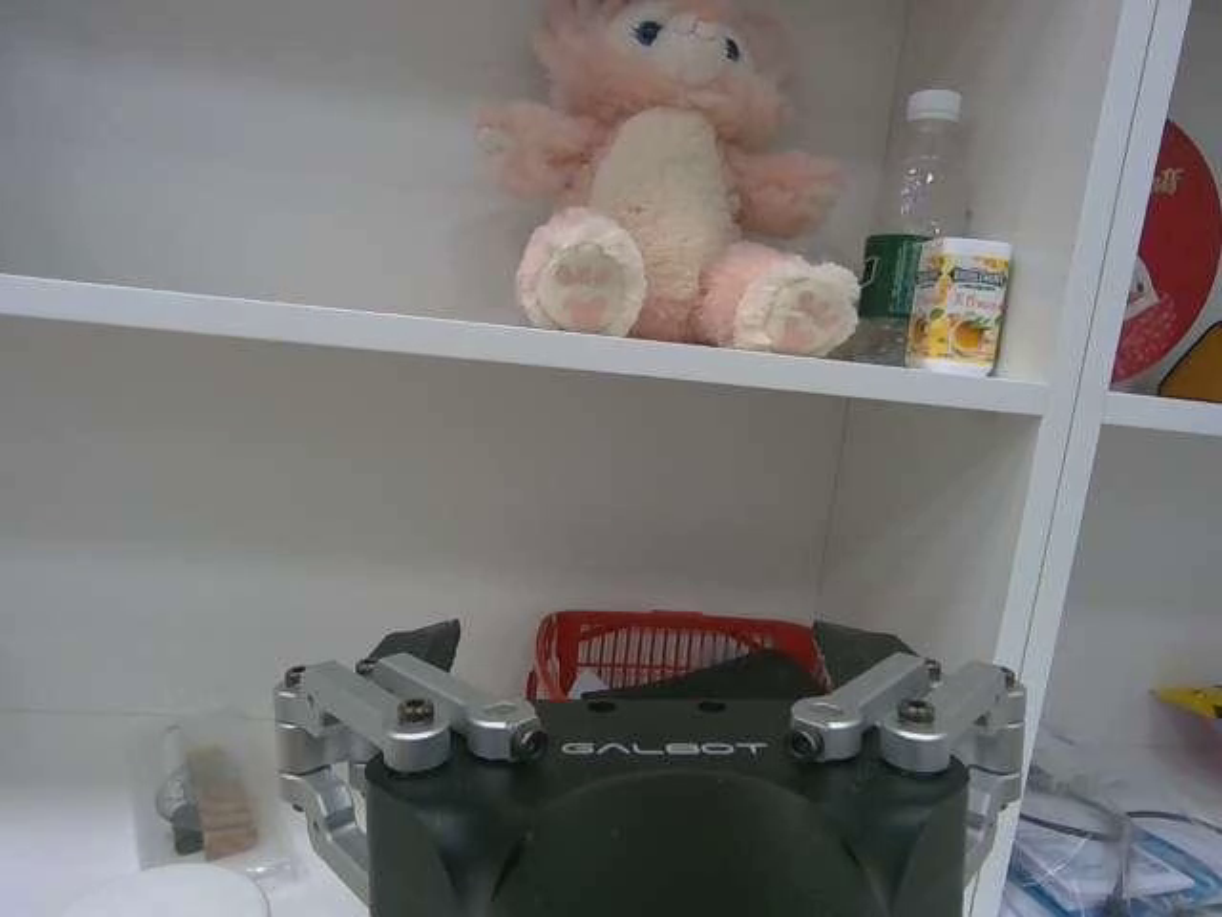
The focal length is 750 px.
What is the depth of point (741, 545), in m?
0.66
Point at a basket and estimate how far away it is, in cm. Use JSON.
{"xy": [631, 648], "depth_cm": 65.1}
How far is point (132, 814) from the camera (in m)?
0.50
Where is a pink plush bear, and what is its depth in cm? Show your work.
Location: (646, 157)
Edge pixels: (499, 177), (837, 177)
Apparent size = 837 - 499 = 338 px
Real size ≈ 22.8 cm
Distance from the camera = focal length · real size / apparent size = 750 · 22.8 / 338 = 50.6 cm
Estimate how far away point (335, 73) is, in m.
0.56
